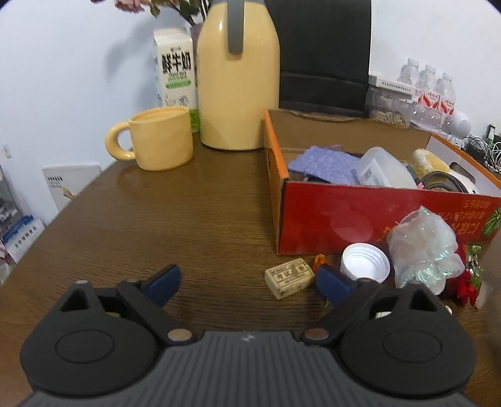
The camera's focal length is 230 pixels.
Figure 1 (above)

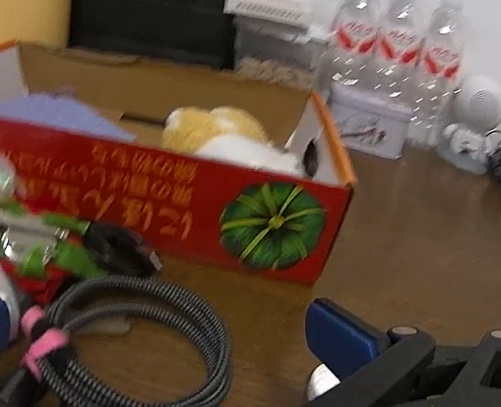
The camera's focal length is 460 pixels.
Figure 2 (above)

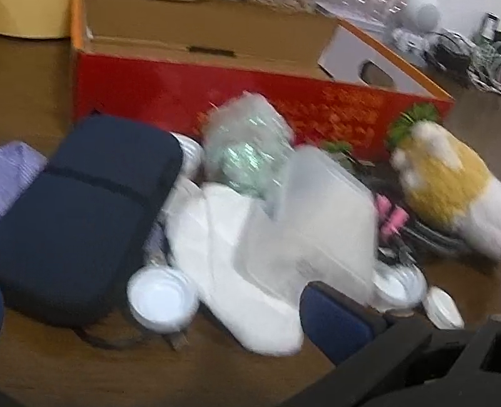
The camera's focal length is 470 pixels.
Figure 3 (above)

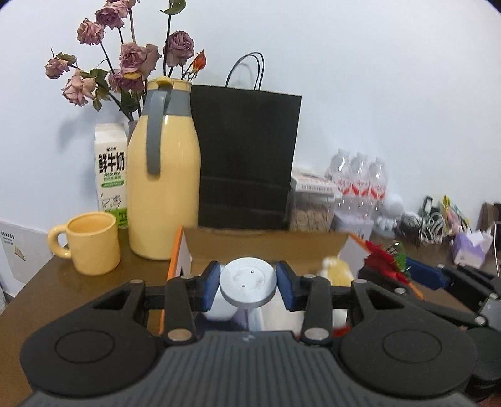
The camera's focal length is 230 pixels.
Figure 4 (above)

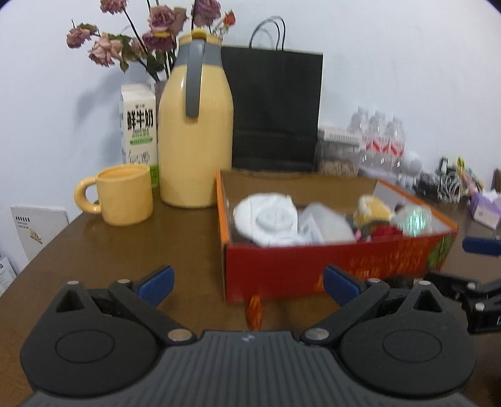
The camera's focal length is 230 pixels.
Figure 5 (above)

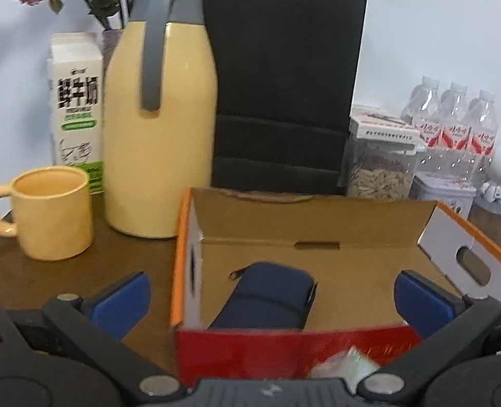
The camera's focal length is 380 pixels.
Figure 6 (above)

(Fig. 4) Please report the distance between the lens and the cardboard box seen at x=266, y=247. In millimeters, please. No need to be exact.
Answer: Approx. 417 mm.
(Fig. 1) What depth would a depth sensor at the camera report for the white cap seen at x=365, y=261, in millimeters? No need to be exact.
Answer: Approx. 160 mm.
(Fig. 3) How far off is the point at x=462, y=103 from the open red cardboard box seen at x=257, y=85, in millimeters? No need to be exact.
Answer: Approx. 489 mm.
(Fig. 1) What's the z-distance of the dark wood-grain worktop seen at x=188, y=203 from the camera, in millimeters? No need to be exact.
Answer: Approx. 252 mm.
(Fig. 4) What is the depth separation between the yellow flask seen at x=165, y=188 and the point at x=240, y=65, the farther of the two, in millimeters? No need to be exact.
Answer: Approx. 162 mm.
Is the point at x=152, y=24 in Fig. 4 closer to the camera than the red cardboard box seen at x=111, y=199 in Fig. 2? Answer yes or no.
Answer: No.
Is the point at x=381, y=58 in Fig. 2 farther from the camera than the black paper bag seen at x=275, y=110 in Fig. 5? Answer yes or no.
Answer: Yes.
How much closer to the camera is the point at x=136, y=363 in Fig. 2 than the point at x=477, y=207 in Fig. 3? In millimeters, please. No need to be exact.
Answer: 96 mm.
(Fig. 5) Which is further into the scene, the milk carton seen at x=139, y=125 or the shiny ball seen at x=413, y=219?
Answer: The milk carton.
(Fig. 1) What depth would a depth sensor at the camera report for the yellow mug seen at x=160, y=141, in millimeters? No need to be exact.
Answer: Approx. 296 mm.
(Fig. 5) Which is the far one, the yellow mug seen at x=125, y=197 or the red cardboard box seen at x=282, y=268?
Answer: The yellow mug.
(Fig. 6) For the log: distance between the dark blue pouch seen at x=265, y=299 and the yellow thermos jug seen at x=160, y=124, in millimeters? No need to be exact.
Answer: Approx. 211 mm.
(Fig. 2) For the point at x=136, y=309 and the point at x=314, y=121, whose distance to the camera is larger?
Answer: The point at x=314, y=121.
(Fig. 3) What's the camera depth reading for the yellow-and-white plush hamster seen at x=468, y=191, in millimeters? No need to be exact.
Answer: Approx. 289 mm.
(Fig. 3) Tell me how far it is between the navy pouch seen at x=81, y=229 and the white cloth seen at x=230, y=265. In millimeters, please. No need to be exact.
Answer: Approx. 76 mm.
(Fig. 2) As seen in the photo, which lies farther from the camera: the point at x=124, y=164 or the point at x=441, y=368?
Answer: The point at x=124, y=164.
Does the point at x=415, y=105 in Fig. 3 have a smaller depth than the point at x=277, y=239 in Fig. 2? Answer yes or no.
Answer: No.
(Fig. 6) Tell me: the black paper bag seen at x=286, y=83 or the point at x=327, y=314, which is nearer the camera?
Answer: The point at x=327, y=314.
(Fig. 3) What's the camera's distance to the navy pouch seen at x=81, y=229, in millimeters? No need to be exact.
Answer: Approx. 204 mm.
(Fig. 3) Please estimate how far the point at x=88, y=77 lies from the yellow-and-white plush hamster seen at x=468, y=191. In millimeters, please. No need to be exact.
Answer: Approx. 259 mm.
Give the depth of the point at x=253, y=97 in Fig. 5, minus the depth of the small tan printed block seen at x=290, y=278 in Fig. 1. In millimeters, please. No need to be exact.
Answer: 316 mm.
